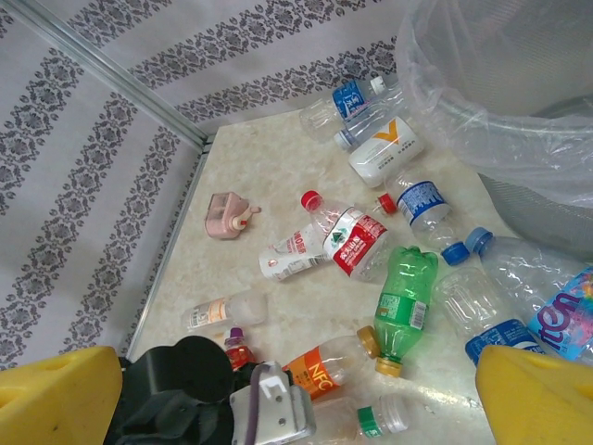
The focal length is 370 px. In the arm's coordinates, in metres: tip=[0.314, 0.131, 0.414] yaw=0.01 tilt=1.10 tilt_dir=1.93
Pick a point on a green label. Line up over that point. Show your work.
Green label: at (398, 310)
Going straight down, the gripper lands at: (510, 420)
Error right in the picture ≈ -0.082 m
Error up in the picture ≈ 0.119 m
Picture right, in the arm's axes = (cos(yaw), sin(yaw)) = (cos(0.01), sin(0.01)) = (1.000, 0.010)
Picture up, in the arm's axes = (-sin(yaw), cos(yaw)) = (-0.010, 1.000)
Move = error right * picture right + error up * picture up = -0.082 * (1.000, 0.010) + 0.119 * (-0.010, 1.000) = (-0.083, 0.118) m
Goal = tip + move = (0.314, 0.131) + (-0.083, 0.118) = (0.231, 0.249) m
Length of the move = sqrt((-0.083)^2 + 0.118^2) = 0.144 m
Lined up before moving (within 0.02 m)? 0.144 >= 0.02, so no
